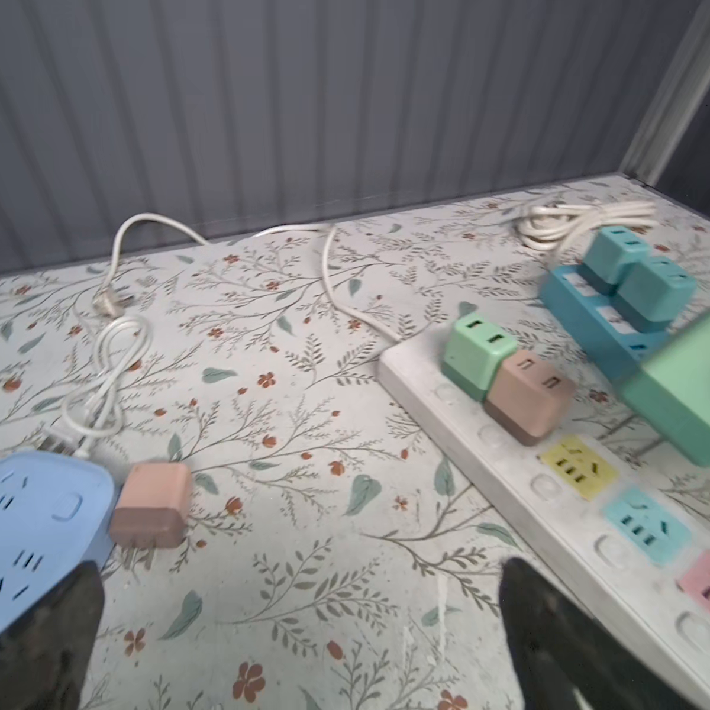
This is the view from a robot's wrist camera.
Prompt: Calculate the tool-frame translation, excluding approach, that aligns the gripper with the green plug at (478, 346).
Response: 12.3 cm to the right and 2.7 cm down

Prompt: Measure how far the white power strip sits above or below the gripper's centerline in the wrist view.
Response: 11.5 cm down

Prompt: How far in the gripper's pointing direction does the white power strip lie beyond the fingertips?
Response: around 4.9 cm

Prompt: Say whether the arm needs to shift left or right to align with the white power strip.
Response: right

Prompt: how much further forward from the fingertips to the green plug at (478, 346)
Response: around 17.9 cm

